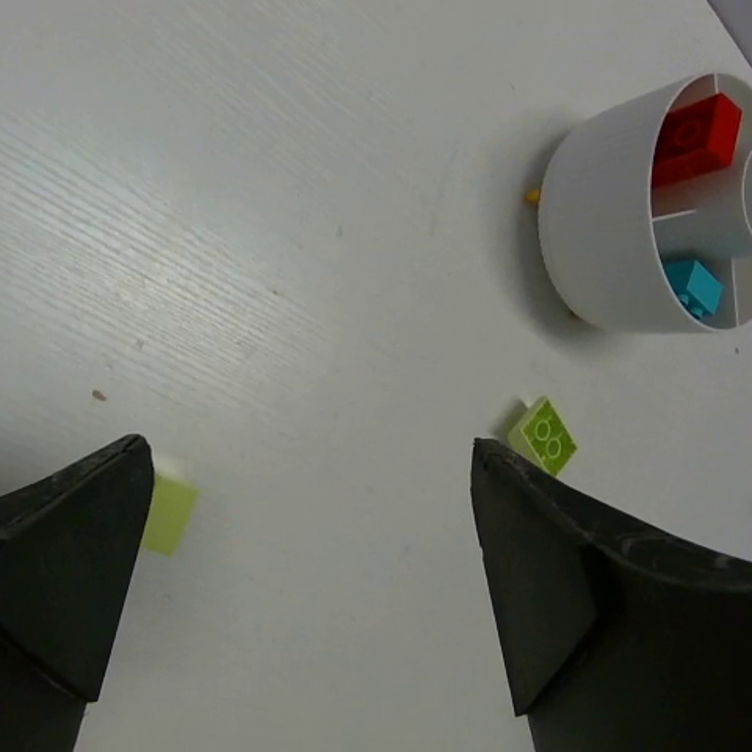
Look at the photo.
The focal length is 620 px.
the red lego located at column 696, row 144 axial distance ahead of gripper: 21.1cm.
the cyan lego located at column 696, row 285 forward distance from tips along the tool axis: 18.3cm.
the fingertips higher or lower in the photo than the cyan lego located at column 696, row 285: Lower.
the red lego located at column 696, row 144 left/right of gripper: Right.
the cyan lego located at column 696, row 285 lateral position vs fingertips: Right by 21.3cm.
